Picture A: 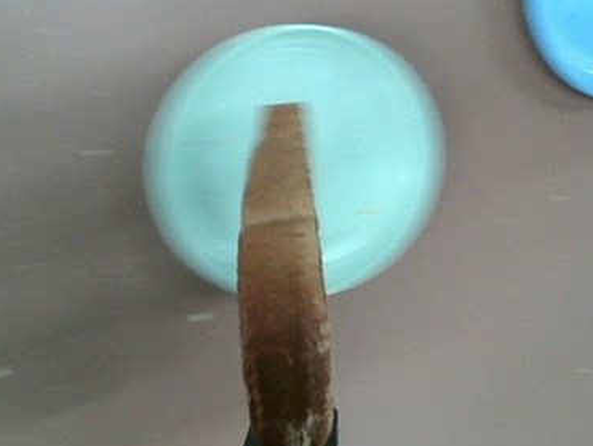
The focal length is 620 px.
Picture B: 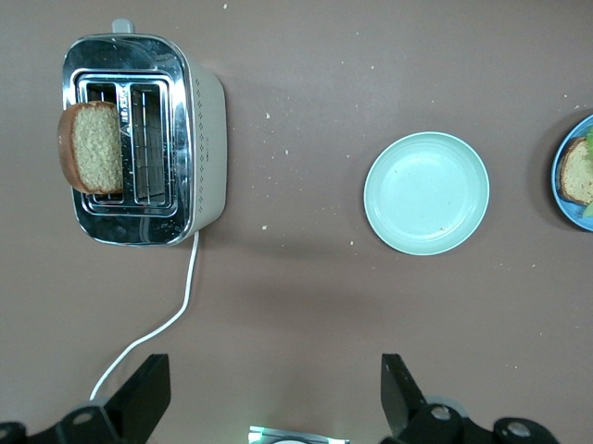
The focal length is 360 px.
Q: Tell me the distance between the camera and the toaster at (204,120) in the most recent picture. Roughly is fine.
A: 46 cm
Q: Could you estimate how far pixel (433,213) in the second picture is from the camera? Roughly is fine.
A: 59 cm
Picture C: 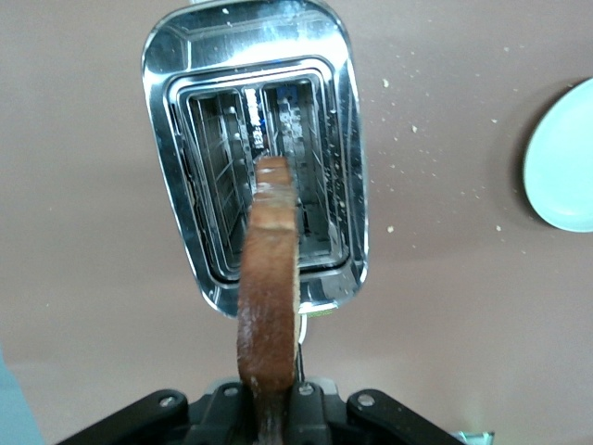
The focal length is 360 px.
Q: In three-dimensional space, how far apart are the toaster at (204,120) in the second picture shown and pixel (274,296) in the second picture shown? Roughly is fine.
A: 33 cm
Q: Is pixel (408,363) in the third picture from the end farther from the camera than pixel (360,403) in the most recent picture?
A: yes
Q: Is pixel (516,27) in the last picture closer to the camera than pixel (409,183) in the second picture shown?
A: yes
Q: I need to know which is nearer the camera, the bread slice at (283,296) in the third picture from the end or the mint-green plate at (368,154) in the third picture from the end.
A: the bread slice
